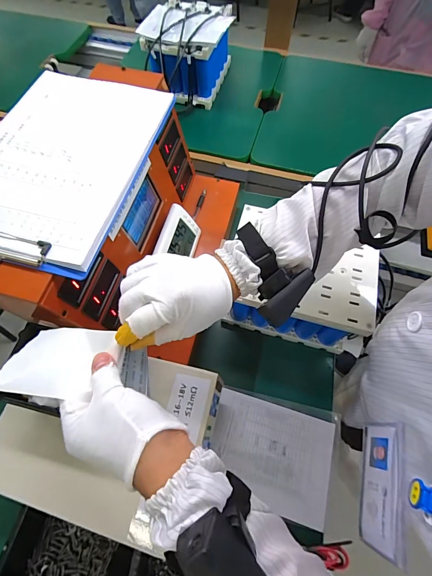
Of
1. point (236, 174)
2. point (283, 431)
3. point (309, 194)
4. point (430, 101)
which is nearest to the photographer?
point (309, 194)

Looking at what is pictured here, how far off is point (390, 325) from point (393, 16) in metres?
1.392

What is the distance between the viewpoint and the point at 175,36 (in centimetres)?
69.5

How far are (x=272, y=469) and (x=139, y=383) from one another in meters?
0.329

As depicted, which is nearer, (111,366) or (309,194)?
(111,366)

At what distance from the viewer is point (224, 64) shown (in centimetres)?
89.3

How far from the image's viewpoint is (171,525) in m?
0.241

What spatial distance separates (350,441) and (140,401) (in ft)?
1.286

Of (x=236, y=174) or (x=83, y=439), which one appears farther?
(x=236, y=174)

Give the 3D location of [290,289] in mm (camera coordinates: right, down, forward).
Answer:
(80, -2, 337)

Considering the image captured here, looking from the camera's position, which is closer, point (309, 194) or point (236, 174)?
point (309, 194)

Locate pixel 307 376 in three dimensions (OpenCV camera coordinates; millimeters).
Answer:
(175, 160, 618)

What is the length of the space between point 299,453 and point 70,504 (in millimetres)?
345

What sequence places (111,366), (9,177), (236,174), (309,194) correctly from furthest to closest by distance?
(236,174) → (9,177) → (309,194) → (111,366)

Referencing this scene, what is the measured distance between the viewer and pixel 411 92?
89.6cm

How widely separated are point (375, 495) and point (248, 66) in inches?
45.29

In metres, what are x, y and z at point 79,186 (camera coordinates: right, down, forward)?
(-0.170, -0.132, 0.381)

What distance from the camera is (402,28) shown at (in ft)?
3.472

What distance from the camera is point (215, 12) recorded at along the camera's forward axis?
0.759 metres

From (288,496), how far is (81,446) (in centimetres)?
40.1

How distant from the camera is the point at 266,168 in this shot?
2.448 ft

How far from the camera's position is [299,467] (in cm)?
54.8

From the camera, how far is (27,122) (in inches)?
16.24
